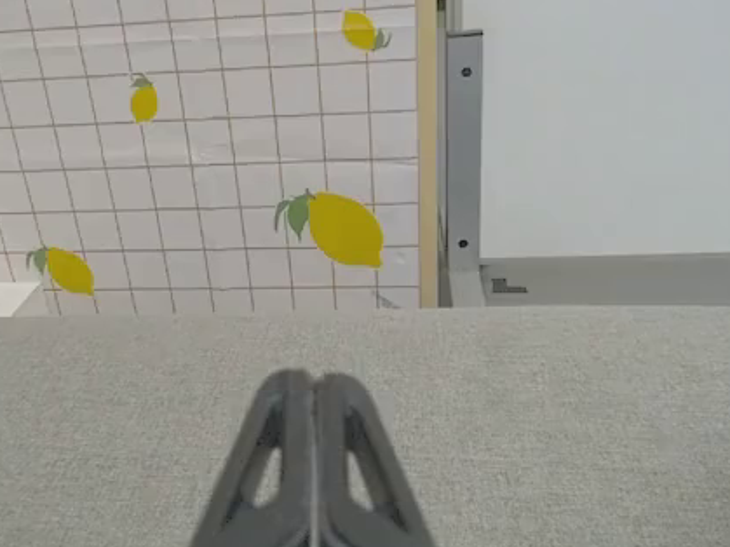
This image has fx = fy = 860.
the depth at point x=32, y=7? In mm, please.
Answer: 800 mm
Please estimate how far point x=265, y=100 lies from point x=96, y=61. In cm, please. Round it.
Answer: 17 cm
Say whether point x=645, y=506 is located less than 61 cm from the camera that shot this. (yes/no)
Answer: yes
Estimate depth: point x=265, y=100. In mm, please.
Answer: 825 mm
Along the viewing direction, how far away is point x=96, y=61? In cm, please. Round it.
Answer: 82 cm
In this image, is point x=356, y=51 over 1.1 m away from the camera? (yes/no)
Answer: no
